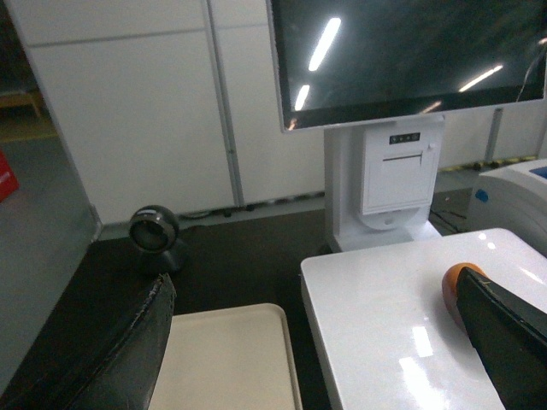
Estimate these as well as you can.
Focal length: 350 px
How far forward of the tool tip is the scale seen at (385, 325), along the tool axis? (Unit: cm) 22.0
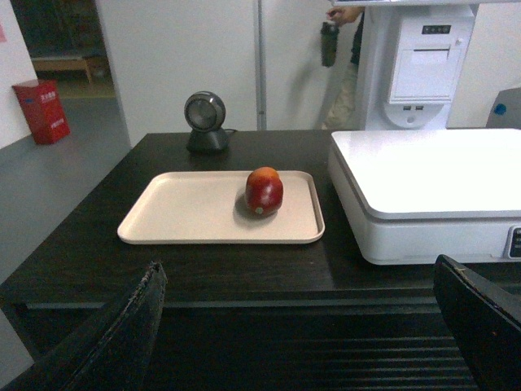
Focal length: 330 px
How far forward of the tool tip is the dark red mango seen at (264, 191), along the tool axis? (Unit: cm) 36.0
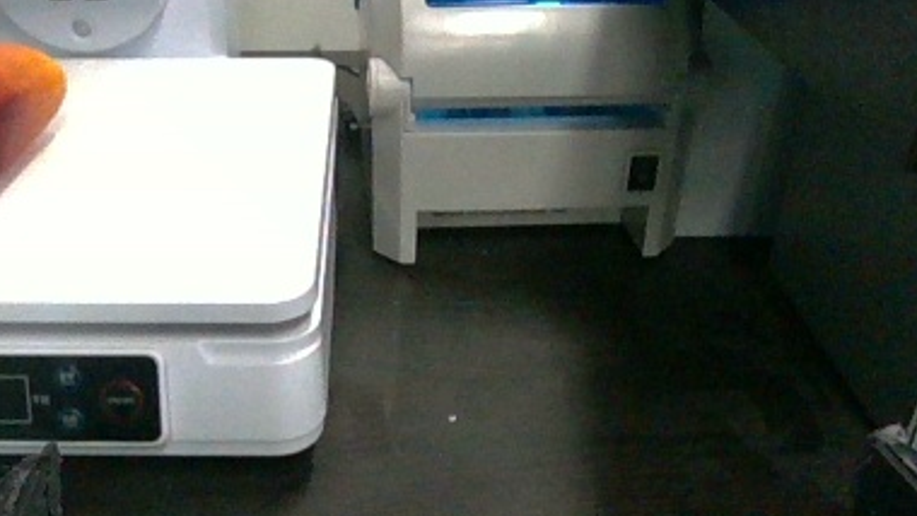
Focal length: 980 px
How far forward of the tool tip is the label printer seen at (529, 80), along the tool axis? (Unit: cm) 41.1
